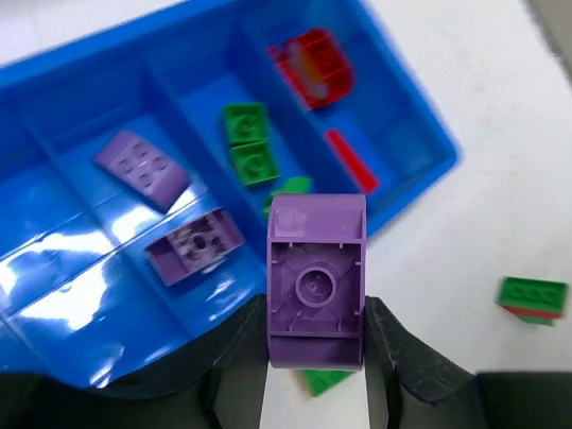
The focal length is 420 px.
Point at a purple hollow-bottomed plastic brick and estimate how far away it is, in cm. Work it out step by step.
Pixel: (208, 238)
Endpoints: (154, 267), (235, 225)
Size in pixels = √((235 - 154)² + (267 - 225)²) = 91 px
Physical size ≈ 6.2 cm
Distance from the camera = focal length · physical size / size in pixels = 420 · 6.2 / 91 = 28.6 cm
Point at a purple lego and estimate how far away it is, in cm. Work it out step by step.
Pixel: (316, 230)
Endpoints: (316, 194), (316, 367)
Size in pixels = 367 - 194 = 173 px
Physical size ≈ 5.8 cm
Distance from the camera = focal length · physical size / size in pixels = 420 · 5.8 / 173 = 14.1 cm
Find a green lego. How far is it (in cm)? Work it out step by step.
Pixel: (246, 117)
Endpoints: (225, 125), (267, 119)
Size in pixels = √((267 - 225)² + (125 - 119)²) = 42 px
Physical size ≈ 3.5 cm
Distance from the camera = focal length · physical size / size in pixels = 420 · 3.5 / 42 = 35.0 cm
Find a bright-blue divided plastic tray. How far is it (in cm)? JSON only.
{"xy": [90, 313], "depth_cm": 28.7}
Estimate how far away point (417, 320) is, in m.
0.410
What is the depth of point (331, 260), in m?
0.139
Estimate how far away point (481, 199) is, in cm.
47.4
